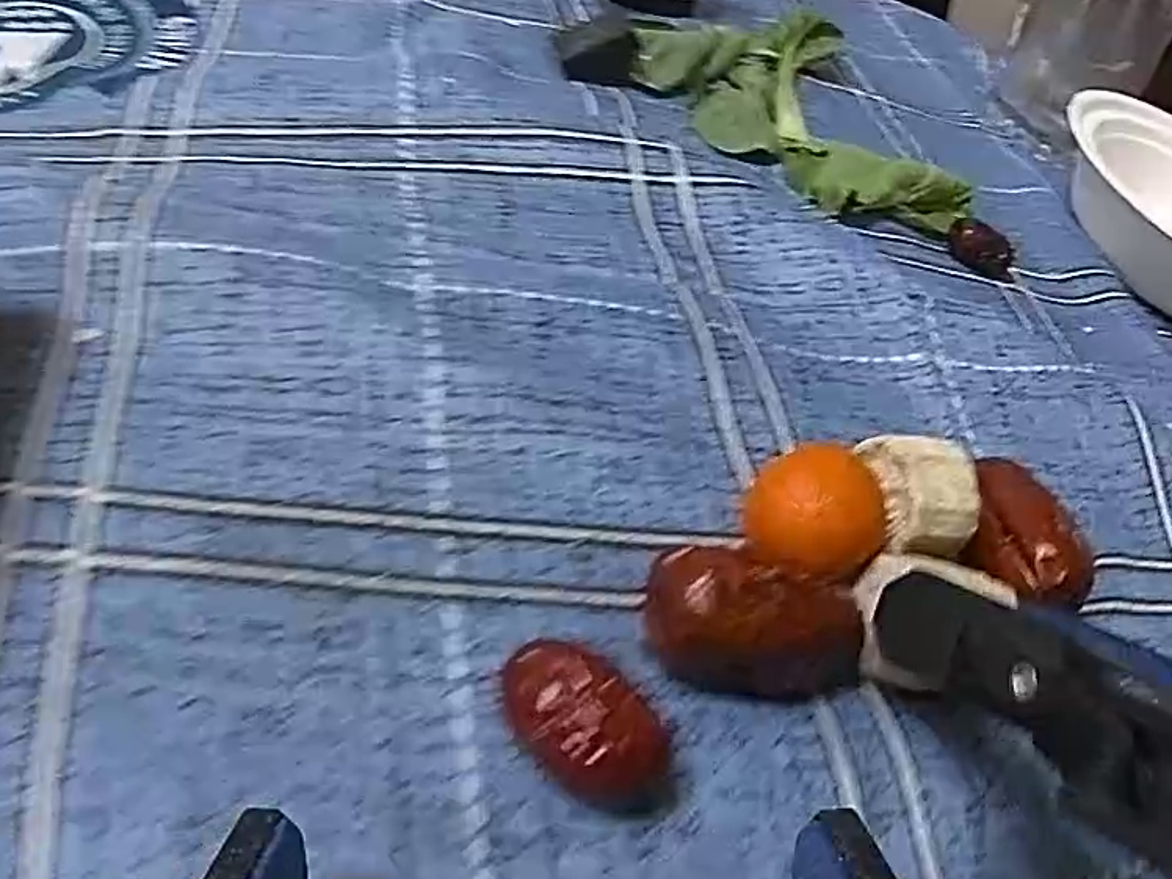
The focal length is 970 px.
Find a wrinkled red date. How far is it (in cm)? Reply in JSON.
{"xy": [577, 710], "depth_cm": 15.2}
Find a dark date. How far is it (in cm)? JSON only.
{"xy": [726, 618], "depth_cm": 16.8}
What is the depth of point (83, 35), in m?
0.283
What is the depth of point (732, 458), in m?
0.218
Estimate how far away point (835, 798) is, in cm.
17.0
